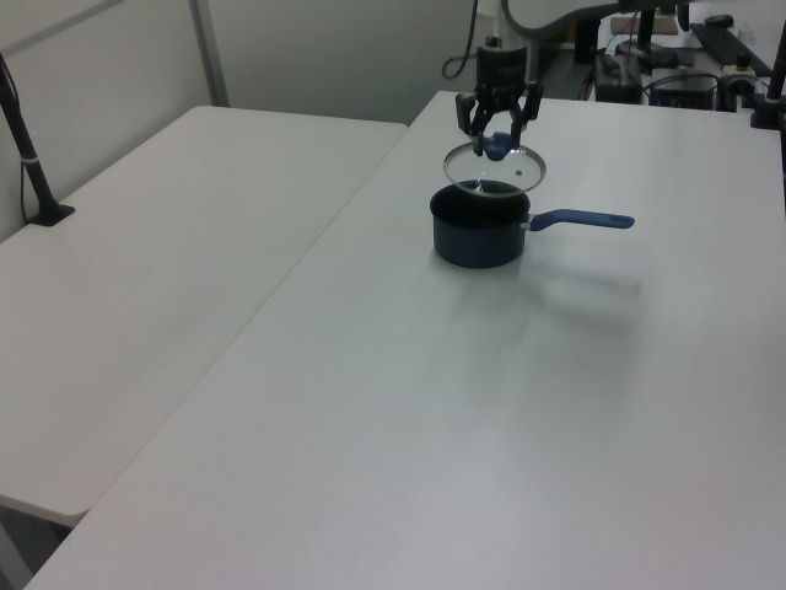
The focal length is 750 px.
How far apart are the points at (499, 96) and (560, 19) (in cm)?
23.4
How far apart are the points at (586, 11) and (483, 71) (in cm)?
22.9
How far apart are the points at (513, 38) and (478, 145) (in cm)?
18.6
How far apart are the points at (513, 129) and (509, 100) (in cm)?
6.8
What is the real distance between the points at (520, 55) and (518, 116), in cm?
11.2
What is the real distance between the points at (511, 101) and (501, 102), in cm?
1.5
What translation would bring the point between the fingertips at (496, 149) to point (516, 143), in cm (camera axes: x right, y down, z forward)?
3.1, -0.9, -0.5
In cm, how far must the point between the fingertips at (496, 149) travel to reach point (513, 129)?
4.1
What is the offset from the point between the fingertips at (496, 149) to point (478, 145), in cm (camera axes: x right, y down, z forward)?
-3.3, -0.1, -2.6
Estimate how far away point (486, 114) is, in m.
1.16
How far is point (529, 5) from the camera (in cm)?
92.8
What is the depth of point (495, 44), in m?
1.08
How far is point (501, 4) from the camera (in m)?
0.96
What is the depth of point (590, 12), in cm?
91.5
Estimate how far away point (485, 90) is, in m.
1.14
